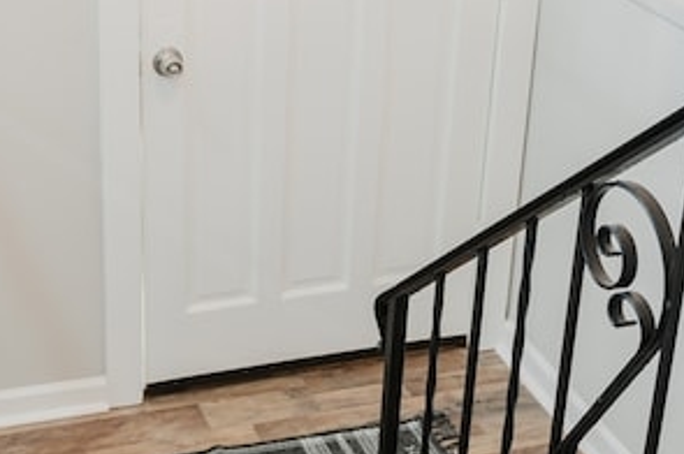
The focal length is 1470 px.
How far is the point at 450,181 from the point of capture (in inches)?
160

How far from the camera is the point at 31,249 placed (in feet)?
12.2

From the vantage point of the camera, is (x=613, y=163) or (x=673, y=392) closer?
(x=613, y=163)

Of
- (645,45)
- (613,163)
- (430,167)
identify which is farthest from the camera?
(430,167)

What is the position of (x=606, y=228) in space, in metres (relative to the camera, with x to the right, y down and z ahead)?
(0.34, 0.00, 1.93)

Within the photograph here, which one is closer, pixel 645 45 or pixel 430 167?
pixel 645 45

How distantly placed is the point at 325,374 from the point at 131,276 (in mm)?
672

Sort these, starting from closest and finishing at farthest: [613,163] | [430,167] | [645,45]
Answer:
1. [613,163]
2. [645,45]
3. [430,167]

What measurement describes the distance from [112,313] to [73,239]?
236 millimetres

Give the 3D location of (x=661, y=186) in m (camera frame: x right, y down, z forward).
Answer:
(0.73, -0.09, 3.42)

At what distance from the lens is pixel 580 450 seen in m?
3.88

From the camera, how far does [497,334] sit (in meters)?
4.31

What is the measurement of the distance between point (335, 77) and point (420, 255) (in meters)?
0.61

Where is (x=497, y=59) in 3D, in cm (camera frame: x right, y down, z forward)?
(41, -45, 394)

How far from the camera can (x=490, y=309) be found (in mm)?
4273

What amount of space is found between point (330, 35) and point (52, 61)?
2.39 feet

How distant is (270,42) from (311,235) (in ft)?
1.87

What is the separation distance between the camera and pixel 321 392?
4.08 meters

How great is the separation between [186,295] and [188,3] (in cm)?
80

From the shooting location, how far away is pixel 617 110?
11.7 ft

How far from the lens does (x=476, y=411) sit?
159 inches

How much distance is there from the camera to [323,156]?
3902mm

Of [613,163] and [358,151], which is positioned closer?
[613,163]
